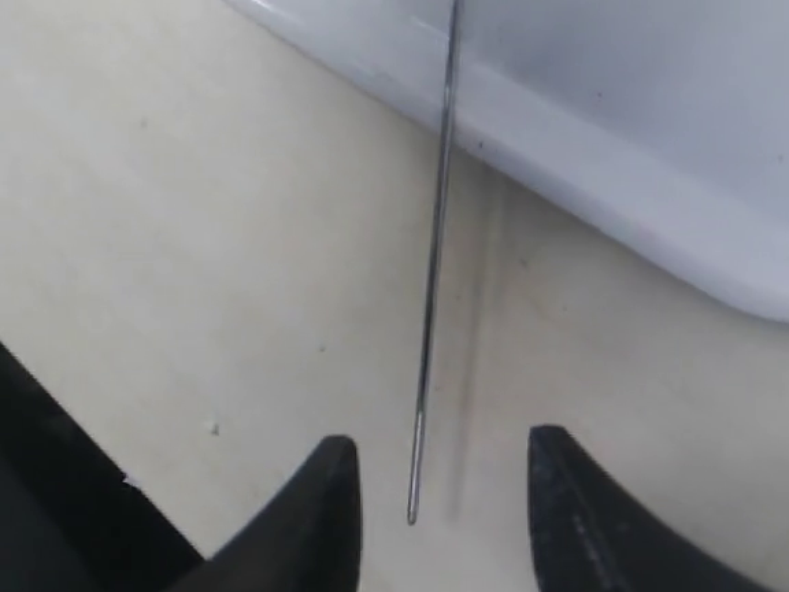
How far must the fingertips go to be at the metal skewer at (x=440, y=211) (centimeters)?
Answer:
6.9 cm
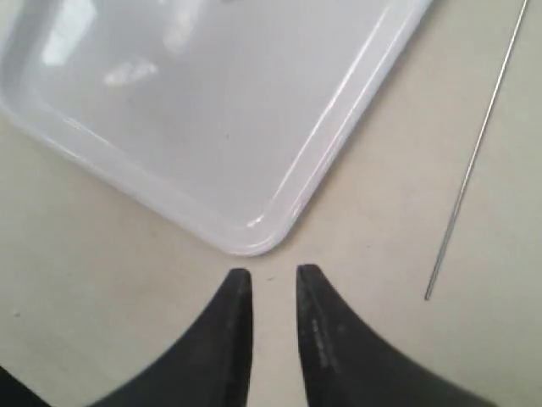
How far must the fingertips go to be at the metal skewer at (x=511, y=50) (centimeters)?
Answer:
20.0 cm
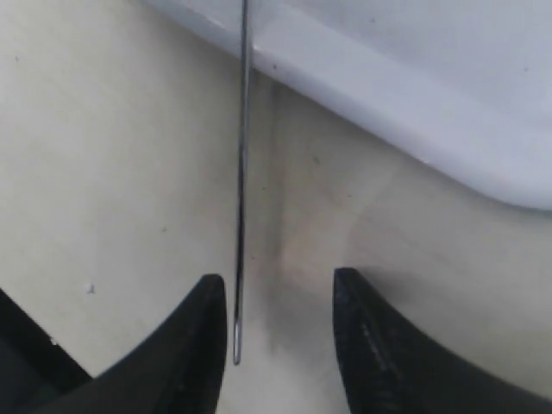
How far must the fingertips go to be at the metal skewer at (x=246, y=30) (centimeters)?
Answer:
7.8 cm
